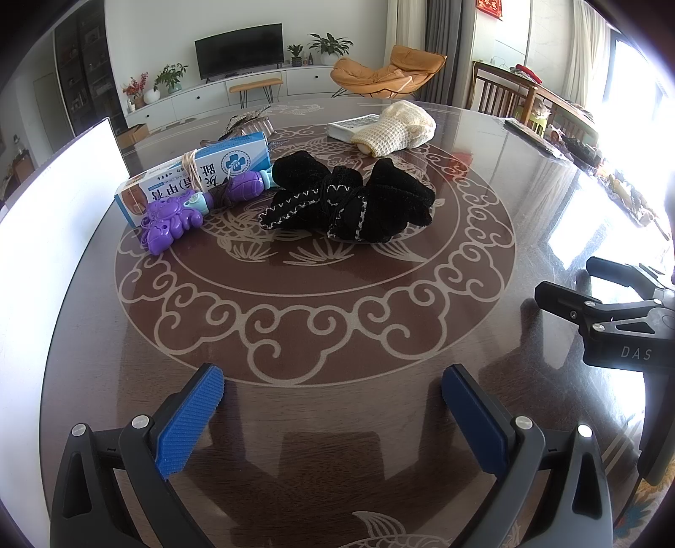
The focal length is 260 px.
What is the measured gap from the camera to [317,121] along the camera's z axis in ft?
1.057

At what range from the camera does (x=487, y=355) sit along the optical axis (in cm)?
12.1

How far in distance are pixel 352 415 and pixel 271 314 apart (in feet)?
0.219

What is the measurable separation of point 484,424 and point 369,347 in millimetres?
68

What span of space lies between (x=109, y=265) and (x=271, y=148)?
0.214 metres

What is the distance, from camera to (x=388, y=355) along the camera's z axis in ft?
0.404

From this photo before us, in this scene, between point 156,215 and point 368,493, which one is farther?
point 156,215

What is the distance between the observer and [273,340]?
0.128m

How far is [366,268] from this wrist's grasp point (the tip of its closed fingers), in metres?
0.059

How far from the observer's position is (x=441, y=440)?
9.7 centimetres

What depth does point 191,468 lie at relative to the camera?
0.287 feet

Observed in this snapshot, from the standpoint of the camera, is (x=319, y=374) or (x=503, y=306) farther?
(x=503, y=306)

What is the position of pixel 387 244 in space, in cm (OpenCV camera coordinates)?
(3.7, -3.2, 16.7)

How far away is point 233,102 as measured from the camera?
6.516 ft

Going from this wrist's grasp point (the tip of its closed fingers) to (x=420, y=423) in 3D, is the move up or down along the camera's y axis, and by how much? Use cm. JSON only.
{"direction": "down", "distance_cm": 2.5}

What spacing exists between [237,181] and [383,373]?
16.9 centimetres

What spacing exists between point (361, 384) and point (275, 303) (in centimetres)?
6.3

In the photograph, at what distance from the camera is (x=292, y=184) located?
0.159m

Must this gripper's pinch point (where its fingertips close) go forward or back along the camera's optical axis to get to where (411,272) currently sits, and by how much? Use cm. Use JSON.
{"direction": "forward", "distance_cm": 2.3}

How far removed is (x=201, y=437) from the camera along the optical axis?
0.097 metres

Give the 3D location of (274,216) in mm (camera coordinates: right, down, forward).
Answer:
(-34, -46, 150)

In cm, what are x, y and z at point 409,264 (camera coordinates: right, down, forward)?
(4.9, -1.8, 15.7)

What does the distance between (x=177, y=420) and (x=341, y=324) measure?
0.295 feet

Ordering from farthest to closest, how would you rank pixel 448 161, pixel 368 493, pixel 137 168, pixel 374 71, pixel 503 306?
pixel 374 71 > pixel 137 168 > pixel 448 161 > pixel 503 306 > pixel 368 493

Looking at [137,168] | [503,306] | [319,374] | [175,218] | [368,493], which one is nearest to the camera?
[368,493]

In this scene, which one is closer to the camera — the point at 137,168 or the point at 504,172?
the point at 504,172

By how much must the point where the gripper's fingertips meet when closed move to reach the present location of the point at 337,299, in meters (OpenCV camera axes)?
(0.004, -0.031, 0.012)
